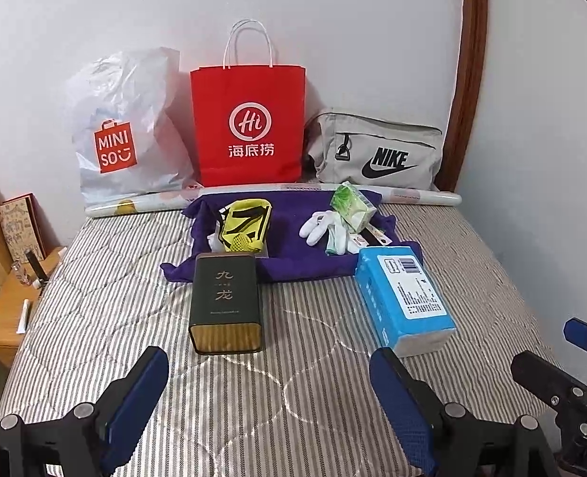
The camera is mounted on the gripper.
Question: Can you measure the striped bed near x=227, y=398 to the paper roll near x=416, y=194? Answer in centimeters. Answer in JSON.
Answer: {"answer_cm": 59.1}

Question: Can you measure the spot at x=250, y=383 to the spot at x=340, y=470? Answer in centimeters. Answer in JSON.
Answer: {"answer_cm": 14.2}

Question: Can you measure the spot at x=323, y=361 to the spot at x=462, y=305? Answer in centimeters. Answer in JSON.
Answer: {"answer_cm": 26.8}

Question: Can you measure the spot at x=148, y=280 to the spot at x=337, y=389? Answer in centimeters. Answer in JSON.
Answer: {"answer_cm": 32.1}

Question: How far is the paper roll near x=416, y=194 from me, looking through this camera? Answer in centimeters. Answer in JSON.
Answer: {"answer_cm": 64.8}

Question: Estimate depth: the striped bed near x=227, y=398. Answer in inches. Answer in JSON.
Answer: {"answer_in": 11.0}

